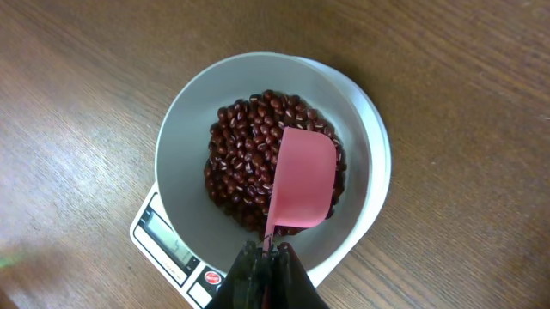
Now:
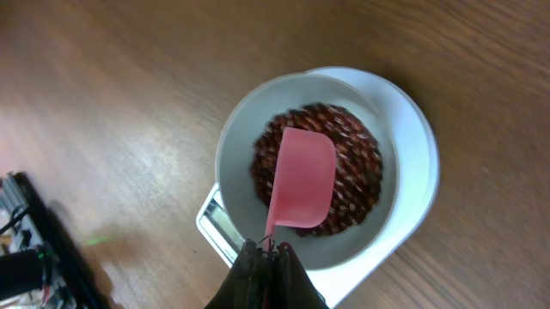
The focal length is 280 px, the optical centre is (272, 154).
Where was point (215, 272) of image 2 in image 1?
[154, 289]
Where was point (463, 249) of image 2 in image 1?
[414, 243]
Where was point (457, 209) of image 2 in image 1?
[408, 204]
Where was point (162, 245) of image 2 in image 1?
[89, 262]
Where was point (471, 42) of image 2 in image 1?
[417, 35]
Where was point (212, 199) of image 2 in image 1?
[148, 206]
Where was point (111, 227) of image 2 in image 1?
[20, 247]
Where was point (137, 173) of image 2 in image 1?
[54, 179]
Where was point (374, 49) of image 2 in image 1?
[323, 38]
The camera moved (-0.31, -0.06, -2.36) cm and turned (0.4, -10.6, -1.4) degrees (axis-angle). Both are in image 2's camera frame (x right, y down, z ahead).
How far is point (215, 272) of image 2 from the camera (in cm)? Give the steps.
In image 1: (154, 289)
Lens distortion: small
Corrected for the turn = (154, 289) rotated by (-0.4, 10.6, 1.4) degrees = (208, 281)
Shift in y = 281 - 272 = 9 px, too small to triangulate
Depth ≈ 30.8 cm
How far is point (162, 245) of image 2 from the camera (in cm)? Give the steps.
In image 1: (89, 262)
Lens distortion: small
Corrected for the turn = (89, 262) rotated by (-0.4, 10.6, 1.4) degrees = (153, 250)
Shift in x = 153 - 162 = -9 px, too small to triangulate
Depth ≈ 34.7 cm
